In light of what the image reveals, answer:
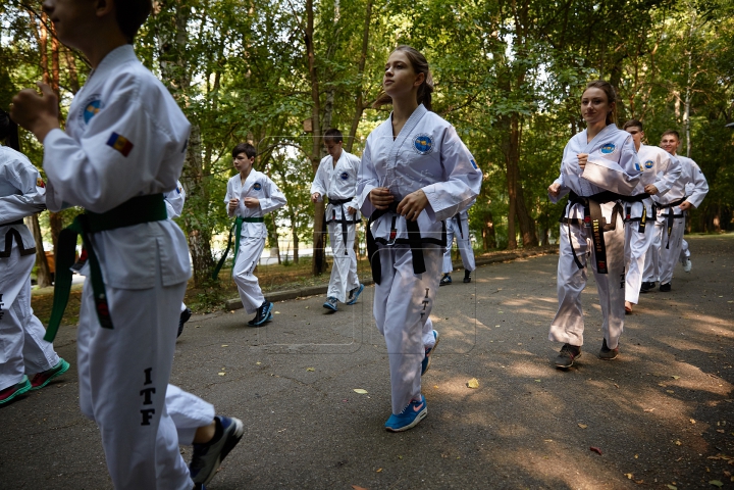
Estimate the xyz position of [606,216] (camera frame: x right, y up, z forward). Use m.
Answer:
(2.05, 0.24, 4.38)

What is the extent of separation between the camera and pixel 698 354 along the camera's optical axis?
463 centimetres

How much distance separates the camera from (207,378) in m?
4.40

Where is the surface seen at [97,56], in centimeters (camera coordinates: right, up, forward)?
(-101, 70, 191)

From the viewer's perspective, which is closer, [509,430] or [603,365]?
[509,430]

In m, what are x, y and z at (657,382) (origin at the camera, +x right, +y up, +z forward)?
(2.24, -1.06, 3.94)

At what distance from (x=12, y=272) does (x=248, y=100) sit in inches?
285

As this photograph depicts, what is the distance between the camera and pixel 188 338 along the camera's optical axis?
598 centimetres

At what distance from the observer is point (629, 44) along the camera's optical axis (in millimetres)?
16781

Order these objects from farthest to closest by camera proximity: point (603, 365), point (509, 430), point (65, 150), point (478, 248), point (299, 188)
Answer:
point (478, 248) → point (299, 188) → point (603, 365) → point (509, 430) → point (65, 150)

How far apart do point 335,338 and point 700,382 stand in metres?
3.38

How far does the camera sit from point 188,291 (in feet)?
35.8

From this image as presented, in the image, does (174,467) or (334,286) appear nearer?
(174,467)

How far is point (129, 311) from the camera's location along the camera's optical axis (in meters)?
1.83

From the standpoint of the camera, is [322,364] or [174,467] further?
[322,364]

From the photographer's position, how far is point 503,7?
15.0 m

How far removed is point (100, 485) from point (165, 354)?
1.22 meters

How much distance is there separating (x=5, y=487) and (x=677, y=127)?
26.9 meters

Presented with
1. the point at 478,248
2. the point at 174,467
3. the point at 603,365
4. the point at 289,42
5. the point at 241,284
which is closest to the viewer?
the point at 174,467

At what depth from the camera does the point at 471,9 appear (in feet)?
43.9

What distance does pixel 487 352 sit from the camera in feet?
16.1

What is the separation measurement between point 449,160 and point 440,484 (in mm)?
1839

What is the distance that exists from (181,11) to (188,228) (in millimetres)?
3521
